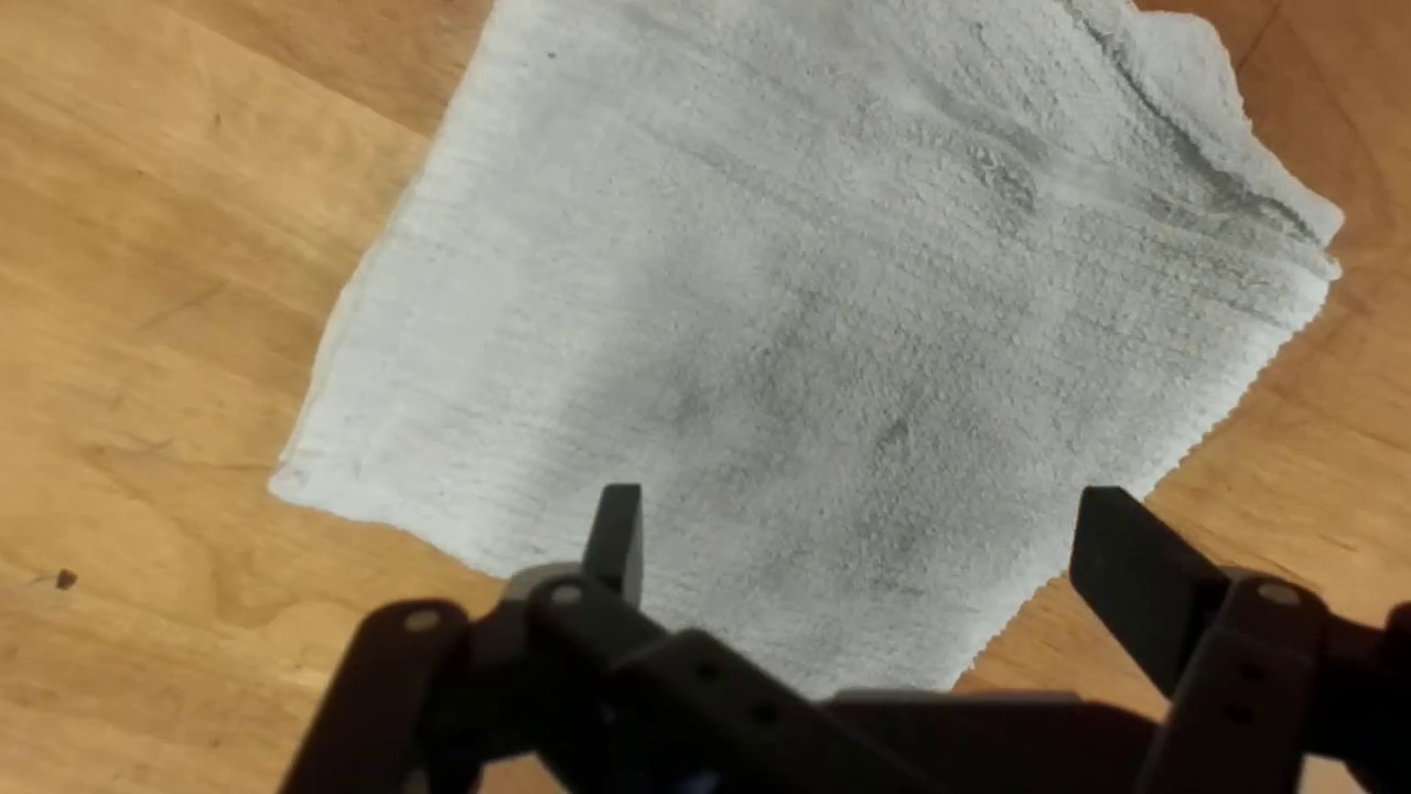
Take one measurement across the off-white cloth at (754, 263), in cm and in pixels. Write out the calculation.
Actual size ~ 22.9 cm
Edge pixels: (434, 146), (1206, 430)
Size in the image = sqrt((1206 - 434)**2 + (430 - 146)**2) = 823 px
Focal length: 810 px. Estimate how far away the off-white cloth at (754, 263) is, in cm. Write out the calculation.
Distance from the camera = focal length * actual size / size in the image = 810 * 22.9 / 823 = 22.5 cm
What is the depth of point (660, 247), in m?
0.216
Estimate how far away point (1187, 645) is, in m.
0.126
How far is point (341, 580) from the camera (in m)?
0.233
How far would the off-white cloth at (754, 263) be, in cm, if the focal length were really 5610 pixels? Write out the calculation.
Distance from the camera = focal length * actual size / size in the image = 5610 * 22.9 / 823 = 156.1 cm
